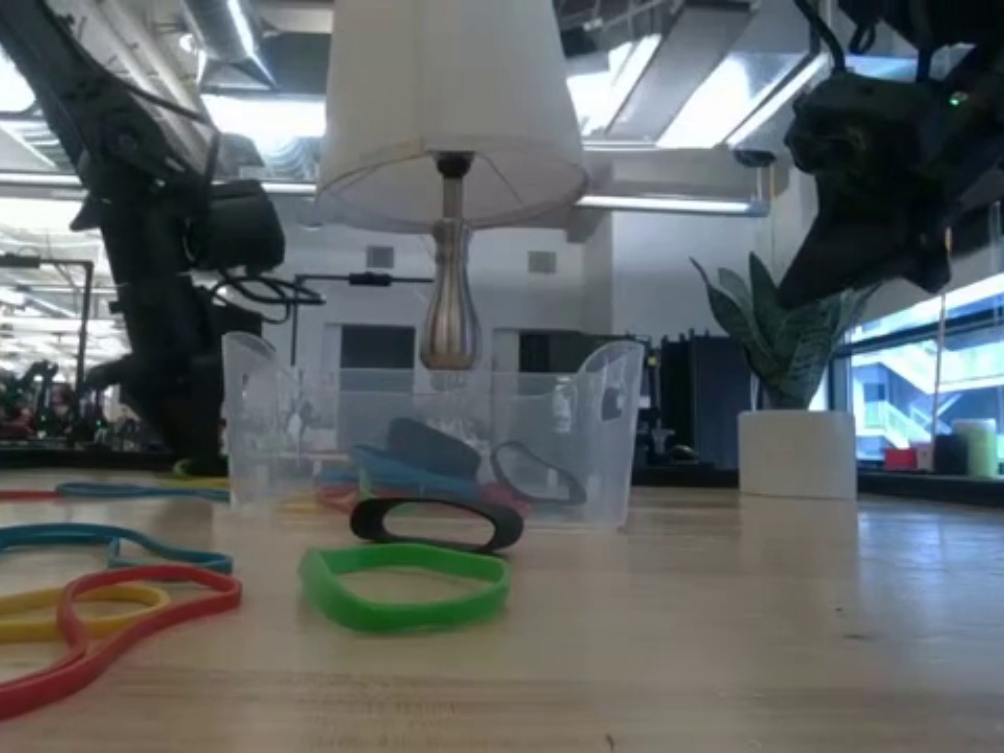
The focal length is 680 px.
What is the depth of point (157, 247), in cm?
51.0
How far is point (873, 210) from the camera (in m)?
0.380
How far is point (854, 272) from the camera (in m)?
0.412
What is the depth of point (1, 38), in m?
0.491
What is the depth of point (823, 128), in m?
0.381
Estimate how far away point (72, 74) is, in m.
0.491
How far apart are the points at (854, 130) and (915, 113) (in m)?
0.025
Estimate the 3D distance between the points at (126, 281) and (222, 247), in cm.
7.6
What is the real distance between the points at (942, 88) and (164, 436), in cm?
57.1
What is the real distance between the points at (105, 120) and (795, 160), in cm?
48.4
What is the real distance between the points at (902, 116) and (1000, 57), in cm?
10.4
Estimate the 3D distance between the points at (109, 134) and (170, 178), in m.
0.048
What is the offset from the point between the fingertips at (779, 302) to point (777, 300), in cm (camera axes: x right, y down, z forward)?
-0.4, -0.1, -0.4
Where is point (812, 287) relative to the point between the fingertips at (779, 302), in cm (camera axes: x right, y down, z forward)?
1.2, -0.7, -1.6
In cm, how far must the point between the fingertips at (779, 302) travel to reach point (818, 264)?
3.2
